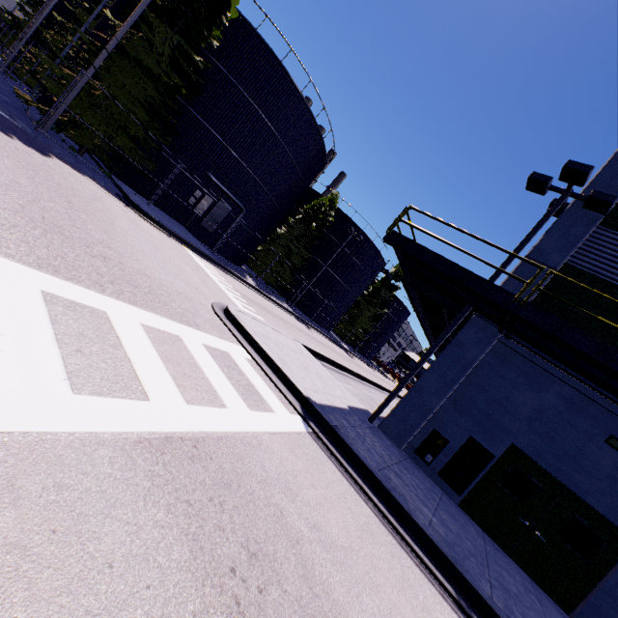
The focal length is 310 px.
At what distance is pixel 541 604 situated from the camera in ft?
21.9

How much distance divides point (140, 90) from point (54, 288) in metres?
16.0

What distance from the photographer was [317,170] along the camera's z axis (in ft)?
89.9

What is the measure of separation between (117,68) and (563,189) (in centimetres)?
1881

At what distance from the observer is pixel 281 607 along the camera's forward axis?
101 inches

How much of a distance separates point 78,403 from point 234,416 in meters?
2.22

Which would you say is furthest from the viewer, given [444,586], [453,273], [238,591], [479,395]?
[479,395]

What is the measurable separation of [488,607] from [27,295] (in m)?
7.81

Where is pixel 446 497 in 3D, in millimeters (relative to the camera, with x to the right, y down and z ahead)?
(3928, 5389, 8820)

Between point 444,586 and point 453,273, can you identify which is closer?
point 444,586

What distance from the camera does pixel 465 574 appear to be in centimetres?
510

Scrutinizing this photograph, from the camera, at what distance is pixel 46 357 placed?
3.03m

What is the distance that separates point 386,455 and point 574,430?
204 inches

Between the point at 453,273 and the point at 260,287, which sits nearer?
the point at 453,273

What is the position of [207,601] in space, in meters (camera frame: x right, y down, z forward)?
(-0.72, 2.07, 2.19)

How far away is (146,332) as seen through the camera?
4.95 m

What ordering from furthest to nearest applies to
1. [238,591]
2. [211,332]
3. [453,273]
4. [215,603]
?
[453,273] → [211,332] → [238,591] → [215,603]

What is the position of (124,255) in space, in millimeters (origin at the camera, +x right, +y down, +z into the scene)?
(-4472, -1296, 7473)

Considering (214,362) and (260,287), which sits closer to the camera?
(214,362)

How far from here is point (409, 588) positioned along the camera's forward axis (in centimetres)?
414

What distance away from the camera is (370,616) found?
10.5 ft

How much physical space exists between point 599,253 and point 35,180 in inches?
618

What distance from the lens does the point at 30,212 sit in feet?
18.6
